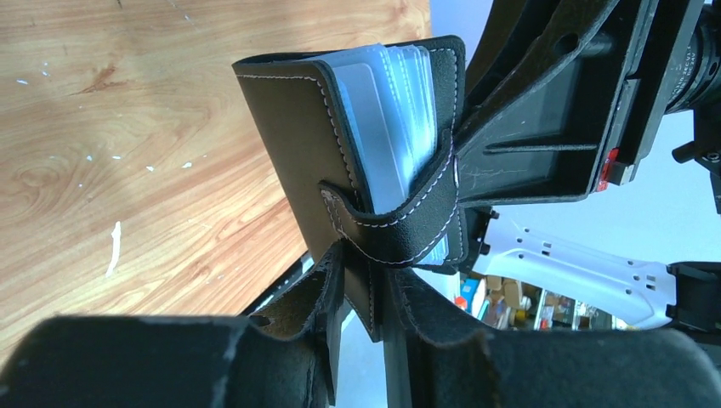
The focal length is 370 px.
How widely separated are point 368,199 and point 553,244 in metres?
0.37

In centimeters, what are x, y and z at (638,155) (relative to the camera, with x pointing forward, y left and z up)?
(15.1, -11.3, 2.2)

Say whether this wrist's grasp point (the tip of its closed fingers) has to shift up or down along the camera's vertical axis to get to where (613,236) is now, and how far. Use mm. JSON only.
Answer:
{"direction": "down", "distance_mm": 34}

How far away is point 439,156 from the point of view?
11.8 centimetres

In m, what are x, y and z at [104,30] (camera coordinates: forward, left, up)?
(0.205, 0.149, 0.100)

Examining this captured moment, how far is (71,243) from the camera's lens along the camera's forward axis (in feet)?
0.67

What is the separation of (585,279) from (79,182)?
1.464ft

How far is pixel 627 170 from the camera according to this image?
15.3 centimetres

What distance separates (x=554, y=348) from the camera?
33mm

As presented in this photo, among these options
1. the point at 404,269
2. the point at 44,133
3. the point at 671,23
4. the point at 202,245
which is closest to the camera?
the point at 404,269

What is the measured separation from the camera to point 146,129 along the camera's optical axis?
0.23 m

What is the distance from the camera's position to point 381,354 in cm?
57.7

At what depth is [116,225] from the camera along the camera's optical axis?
0.22m

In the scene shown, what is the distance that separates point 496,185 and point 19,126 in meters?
0.23

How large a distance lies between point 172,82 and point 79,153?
7.3 cm

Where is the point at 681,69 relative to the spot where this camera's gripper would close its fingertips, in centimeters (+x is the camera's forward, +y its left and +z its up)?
(0.8, -13.7, 7.7)

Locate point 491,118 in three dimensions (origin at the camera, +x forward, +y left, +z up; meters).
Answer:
(0.138, -0.047, 0.033)

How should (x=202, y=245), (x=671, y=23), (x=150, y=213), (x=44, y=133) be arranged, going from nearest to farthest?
(x=671, y=23) < (x=44, y=133) < (x=150, y=213) < (x=202, y=245)

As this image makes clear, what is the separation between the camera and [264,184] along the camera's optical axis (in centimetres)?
32.5

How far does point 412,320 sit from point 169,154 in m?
0.23

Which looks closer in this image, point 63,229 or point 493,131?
point 493,131

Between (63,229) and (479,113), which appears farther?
(63,229)

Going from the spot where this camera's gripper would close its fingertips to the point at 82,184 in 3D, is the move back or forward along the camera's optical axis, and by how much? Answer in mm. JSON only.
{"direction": "forward", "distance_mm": 56}

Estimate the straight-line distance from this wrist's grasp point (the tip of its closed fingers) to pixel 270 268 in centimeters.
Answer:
22.0

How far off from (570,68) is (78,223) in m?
0.26

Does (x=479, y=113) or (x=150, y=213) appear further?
(x=150, y=213)

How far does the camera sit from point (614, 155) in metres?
0.15
